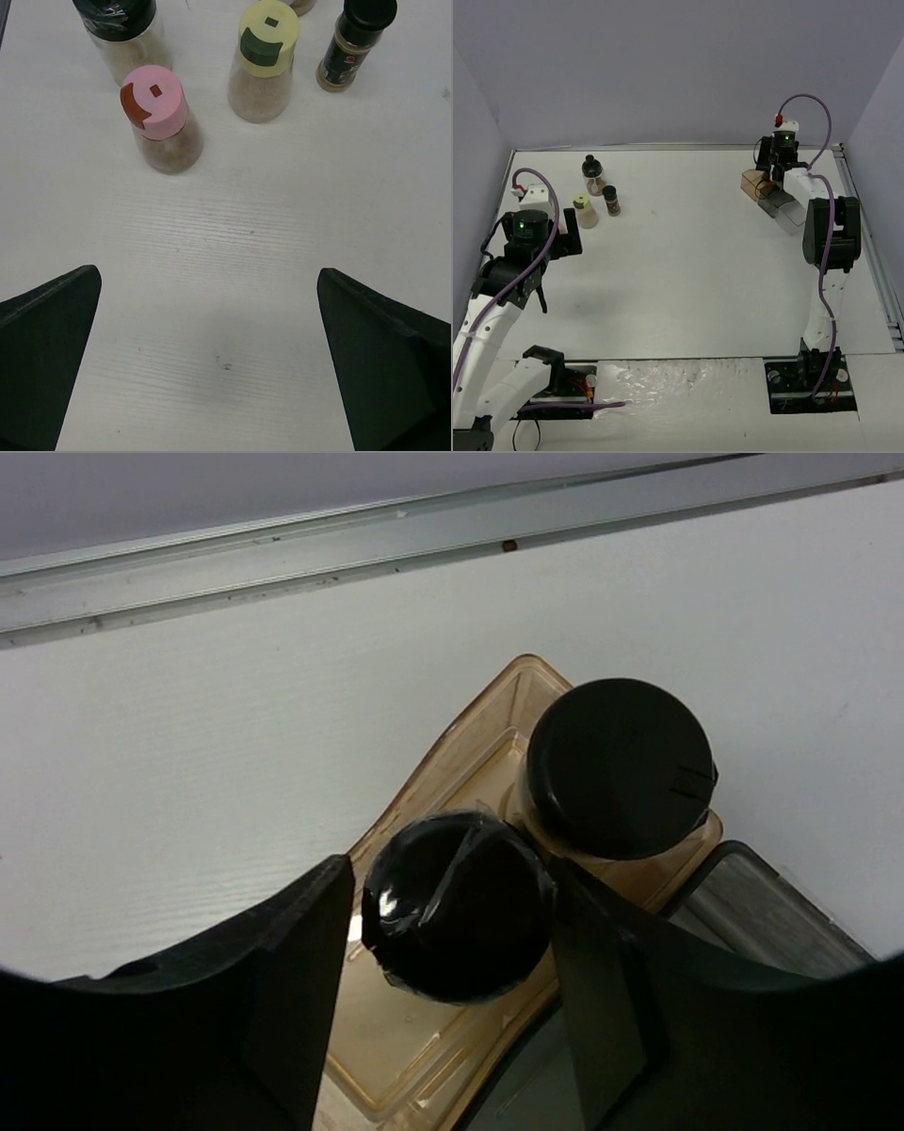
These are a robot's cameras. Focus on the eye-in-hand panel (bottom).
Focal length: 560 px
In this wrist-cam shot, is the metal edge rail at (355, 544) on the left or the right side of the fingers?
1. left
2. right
1
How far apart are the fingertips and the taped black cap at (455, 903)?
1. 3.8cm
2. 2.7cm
1
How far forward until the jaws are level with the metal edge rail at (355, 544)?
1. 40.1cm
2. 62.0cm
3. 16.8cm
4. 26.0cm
3
